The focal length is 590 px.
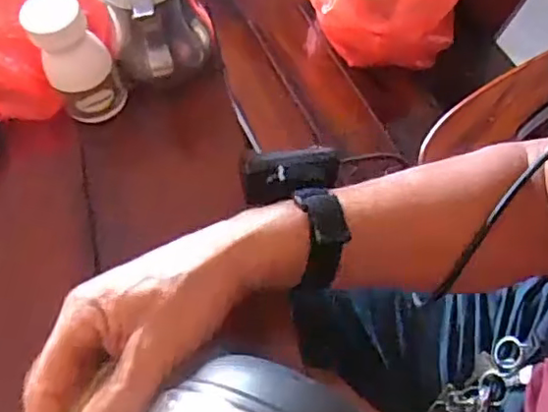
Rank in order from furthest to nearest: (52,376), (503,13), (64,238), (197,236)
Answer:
(503,13) > (64,238) > (197,236) > (52,376)

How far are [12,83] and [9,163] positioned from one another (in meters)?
0.068

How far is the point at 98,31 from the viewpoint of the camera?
0.525 meters

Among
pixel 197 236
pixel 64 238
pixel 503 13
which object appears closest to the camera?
pixel 197 236

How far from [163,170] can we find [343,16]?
330 mm

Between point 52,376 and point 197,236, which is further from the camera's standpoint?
point 197,236

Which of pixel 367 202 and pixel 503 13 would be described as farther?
pixel 503 13

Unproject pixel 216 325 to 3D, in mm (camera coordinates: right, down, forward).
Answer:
(-30, 65, 354)

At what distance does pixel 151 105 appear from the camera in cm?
53.4

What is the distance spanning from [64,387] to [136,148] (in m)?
0.261

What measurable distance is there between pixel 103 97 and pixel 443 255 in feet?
0.956

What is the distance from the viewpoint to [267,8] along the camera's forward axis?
913 mm

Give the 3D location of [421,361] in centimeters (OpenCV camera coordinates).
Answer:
(16.1, 16.4, 65.5)

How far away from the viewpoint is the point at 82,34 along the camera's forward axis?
43.7 centimetres

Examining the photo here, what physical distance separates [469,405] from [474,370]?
3.1cm

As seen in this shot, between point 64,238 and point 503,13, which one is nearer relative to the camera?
point 64,238

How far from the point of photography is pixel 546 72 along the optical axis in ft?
1.729

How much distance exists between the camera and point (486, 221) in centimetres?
38.8

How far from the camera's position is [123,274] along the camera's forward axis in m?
0.359

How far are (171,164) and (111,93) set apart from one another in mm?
99

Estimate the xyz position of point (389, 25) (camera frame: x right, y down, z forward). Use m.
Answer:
(0.151, -0.236, 0.741)

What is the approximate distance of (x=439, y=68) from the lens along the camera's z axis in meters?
0.842

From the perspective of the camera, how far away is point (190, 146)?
55.5 cm
